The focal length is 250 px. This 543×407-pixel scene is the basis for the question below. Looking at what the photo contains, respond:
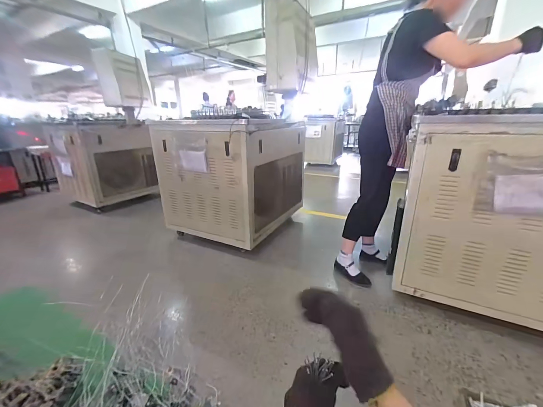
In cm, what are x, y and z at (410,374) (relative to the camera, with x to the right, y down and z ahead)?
(52.4, 64.5, 92.4)

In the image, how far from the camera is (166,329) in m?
1.086

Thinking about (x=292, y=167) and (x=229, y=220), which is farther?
(x=292, y=167)

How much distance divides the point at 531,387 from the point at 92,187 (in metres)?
3.151

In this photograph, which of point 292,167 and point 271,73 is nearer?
point 271,73

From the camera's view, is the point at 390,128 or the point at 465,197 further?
the point at 390,128

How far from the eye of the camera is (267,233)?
5.870ft

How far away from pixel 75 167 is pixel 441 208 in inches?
106.12

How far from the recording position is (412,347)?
3.355 feet

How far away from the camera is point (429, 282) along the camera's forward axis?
1117 mm

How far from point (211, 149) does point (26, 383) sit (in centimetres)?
126.7

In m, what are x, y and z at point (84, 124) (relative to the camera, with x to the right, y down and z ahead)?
(-1.646, -0.692, 2.154)

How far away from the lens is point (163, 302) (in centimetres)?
121.5

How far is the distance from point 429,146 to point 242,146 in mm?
914

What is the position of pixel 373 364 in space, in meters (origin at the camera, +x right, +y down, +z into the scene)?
(0.137, 0.217, 0.331)

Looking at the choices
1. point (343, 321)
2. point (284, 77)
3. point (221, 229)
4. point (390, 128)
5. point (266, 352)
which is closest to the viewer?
point (343, 321)

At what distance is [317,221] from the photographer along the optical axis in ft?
9.591

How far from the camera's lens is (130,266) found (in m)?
1.251

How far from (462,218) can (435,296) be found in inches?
14.97

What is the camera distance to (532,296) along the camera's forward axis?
0.941m

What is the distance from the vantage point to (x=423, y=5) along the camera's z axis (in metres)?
1.099

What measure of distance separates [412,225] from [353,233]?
35.4cm

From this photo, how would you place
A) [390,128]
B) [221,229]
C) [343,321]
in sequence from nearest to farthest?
[343,321] → [390,128] → [221,229]
